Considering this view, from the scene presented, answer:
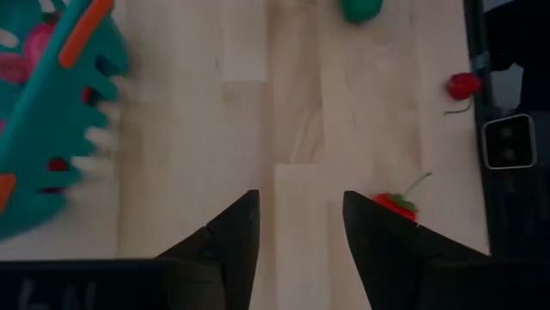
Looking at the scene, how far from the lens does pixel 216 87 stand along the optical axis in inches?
10.22

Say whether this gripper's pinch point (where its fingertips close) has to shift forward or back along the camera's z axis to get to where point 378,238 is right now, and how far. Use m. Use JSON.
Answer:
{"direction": "back", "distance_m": 0.033}

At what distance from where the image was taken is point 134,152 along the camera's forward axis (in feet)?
0.813

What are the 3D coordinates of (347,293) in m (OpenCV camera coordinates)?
(0.062, 0.118, 0.242)

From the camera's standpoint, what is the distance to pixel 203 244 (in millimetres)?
64

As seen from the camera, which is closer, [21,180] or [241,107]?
[21,180]

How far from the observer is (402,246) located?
0.065 meters

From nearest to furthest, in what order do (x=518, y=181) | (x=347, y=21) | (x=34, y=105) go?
1. (x=34, y=105)
2. (x=518, y=181)
3. (x=347, y=21)

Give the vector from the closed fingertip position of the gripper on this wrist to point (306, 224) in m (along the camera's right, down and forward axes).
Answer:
(0.016, 0.040, 0.138)

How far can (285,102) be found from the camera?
26.1 cm

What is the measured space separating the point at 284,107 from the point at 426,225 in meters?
0.170

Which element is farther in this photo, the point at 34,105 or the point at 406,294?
the point at 34,105

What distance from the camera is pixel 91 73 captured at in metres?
0.197

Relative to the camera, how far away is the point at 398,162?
259mm

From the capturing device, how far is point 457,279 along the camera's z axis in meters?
0.048

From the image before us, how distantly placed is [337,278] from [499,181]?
0.175m

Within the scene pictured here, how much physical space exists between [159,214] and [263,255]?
0.320 feet

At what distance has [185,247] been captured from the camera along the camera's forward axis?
0.206 feet

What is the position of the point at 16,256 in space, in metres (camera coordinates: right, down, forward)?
(-0.218, 0.083, 0.231)

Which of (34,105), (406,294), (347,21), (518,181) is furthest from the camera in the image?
(347,21)

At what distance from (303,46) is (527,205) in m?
0.239

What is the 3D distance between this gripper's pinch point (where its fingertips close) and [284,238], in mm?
145

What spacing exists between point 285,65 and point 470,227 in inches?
9.03

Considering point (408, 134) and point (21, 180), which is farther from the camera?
point (408, 134)

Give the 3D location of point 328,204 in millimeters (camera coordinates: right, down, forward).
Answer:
(47, 42, 251)

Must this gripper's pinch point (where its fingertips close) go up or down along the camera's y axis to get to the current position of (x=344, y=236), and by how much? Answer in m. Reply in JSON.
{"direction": "down", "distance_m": 0.051}
